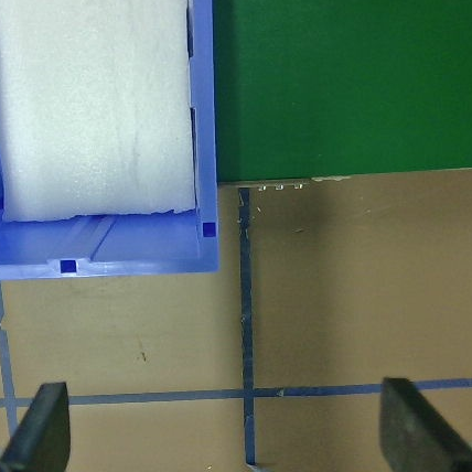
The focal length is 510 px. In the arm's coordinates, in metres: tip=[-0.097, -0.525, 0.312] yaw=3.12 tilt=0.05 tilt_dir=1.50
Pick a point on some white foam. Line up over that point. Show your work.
White foam: at (83, 22)
Where the gripper would land: (201, 252)
Error right in the image ~ -0.091 m
Error up in the image ~ 0.165 m
Image right, in the arm's axes = (cos(yaw), sin(yaw)) = (cos(3.12), sin(3.12)) = (-1.000, 0.022)
Image up, in the arm's axes = (-sin(yaw), cos(yaw)) = (-0.022, -1.000)
Move = error right * image right + error up * image up = -0.091 * (-1.000, 0.022) + 0.165 * (-0.022, -1.000) = (0.087, -0.167) m
Target = tip + move = (-0.097, -0.525) + (0.087, -0.167) = (-0.010, -0.692) m
Distance to move = sqrt(0.087**2 + (-0.167)**2) = 0.188 m
Already lined up (within 0.02 m)? 0.188 >= 0.02, so no
